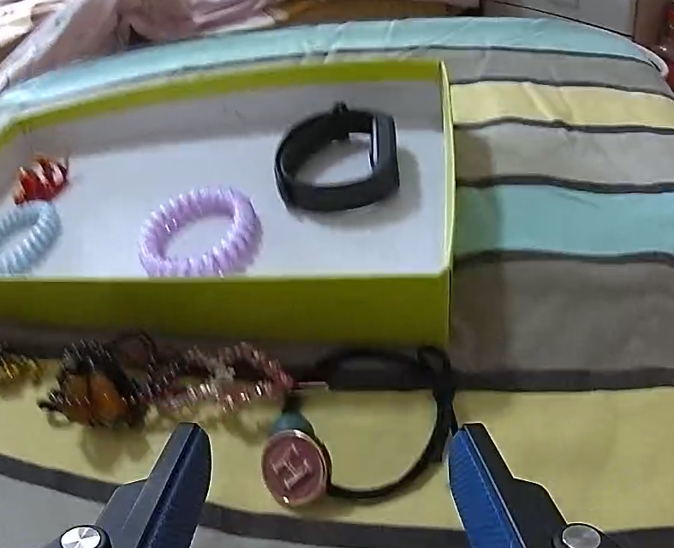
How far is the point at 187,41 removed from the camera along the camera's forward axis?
0.416 meters

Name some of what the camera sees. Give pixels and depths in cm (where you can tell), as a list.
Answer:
- pink bead strand [228,376]
- box [176,299]: 16.4 cm
- round pink pendant [296,468]: 13.4 cm
- black cord [416,415]
- purple coil [199,232]: 22.1 cm

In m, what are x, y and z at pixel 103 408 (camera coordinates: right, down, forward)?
(-0.073, 0.041, 0.150)

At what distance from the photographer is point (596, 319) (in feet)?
0.531

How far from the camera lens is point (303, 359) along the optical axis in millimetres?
169

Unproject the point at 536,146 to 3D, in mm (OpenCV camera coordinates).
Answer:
(96, -62, 237)

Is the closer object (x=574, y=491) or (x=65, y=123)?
(x=574, y=491)

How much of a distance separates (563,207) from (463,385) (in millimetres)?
96

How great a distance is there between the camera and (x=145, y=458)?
0.151 m

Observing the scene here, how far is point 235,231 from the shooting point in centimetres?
20.6

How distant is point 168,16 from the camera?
77.9cm

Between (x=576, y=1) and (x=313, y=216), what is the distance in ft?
3.549

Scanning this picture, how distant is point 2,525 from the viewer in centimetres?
13.5

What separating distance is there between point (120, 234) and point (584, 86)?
27.0 cm

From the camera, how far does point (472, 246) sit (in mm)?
194

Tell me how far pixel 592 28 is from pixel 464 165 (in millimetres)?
226

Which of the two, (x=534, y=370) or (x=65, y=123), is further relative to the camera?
(x=65, y=123)

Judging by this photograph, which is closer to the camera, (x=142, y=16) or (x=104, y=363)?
(x=104, y=363)
